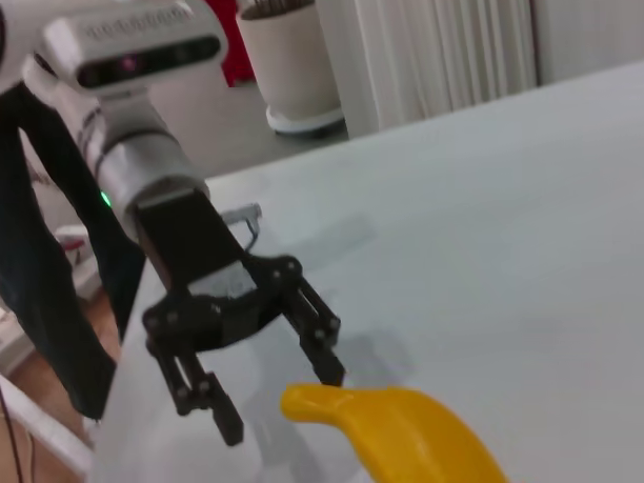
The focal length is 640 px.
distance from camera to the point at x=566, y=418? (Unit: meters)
Estimated at 0.334 m.
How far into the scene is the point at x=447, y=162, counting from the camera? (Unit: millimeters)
Somewhere near 587 mm.
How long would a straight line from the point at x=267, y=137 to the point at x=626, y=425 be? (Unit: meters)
They're about 2.349 m apart.
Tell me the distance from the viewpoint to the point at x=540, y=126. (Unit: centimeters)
Somewhere near 59.5 cm.
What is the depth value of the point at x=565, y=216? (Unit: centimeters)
47.5 cm from the camera.
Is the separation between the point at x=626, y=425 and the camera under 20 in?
yes
